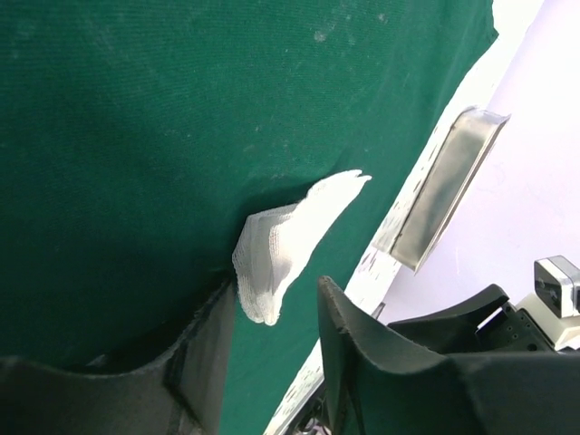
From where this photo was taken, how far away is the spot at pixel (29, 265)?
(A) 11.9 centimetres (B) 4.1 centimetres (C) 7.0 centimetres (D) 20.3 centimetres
C
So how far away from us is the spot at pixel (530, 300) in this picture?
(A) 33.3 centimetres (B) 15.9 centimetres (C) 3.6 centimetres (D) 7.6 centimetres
A
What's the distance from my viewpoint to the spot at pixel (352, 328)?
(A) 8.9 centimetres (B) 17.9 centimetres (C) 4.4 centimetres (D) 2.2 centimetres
A
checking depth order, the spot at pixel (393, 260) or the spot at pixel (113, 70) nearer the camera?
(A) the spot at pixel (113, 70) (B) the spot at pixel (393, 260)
A
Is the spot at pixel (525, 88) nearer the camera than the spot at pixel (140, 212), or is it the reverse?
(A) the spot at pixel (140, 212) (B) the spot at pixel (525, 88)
A
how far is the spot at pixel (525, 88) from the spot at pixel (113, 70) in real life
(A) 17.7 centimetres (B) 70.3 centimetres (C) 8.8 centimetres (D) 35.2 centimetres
B
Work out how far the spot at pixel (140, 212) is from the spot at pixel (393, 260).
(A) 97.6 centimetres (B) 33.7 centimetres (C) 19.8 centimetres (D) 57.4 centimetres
D
